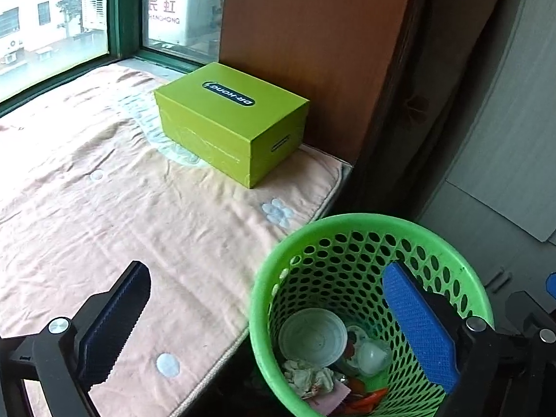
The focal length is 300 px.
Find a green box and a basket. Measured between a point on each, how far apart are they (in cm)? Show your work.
Green box: at (234, 119), depth ≈ 39.2 cm
Basket: at (331, 265), depth ≈ 38.2 cm
Gap in the image plane ≈ 23.5 cm
Depth gap = 39.2 − 38.2 = 1.0 cm
Distance = √(gap in the image plane² + depth gap²) = √(23.5² + 1.0²) = 23.5 cm
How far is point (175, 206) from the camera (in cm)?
38.3
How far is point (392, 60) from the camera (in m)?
0.367
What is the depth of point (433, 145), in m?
0.720
